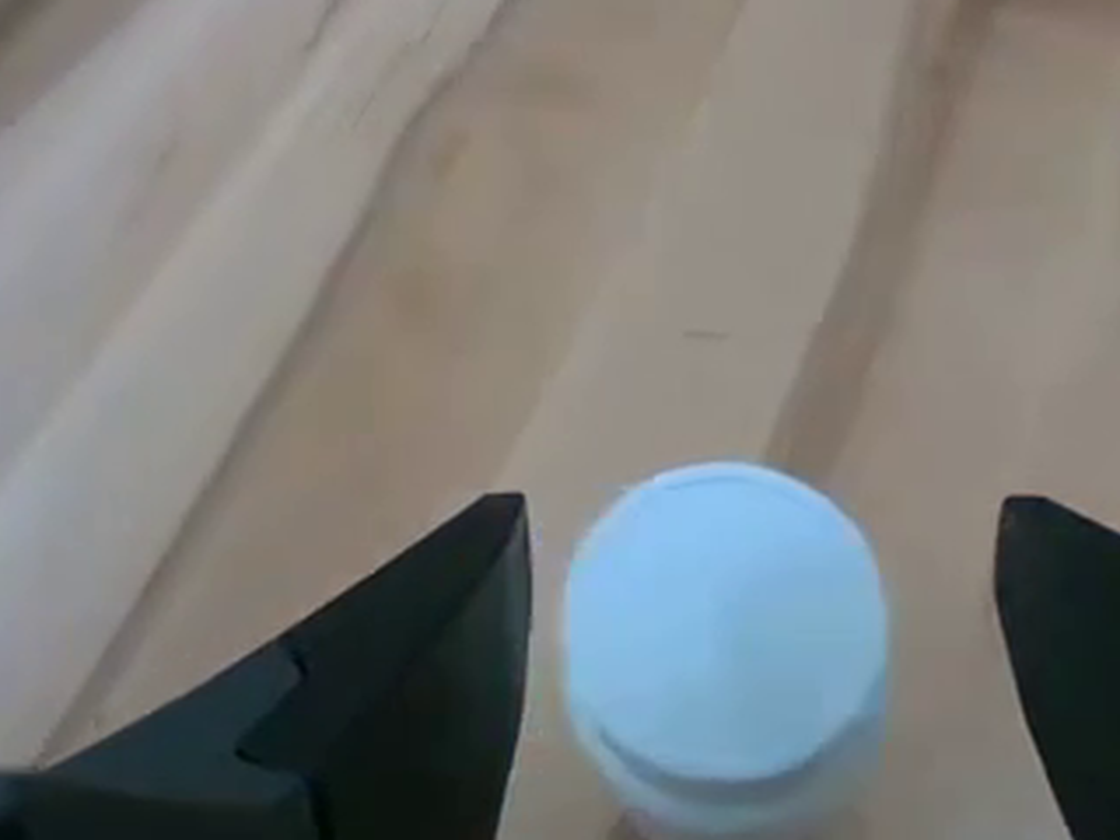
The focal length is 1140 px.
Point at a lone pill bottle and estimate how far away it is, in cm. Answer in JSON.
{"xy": [726, 652], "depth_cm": 12.4}
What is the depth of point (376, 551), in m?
0.206
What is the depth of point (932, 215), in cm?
23.5
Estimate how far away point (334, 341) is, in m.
0.229
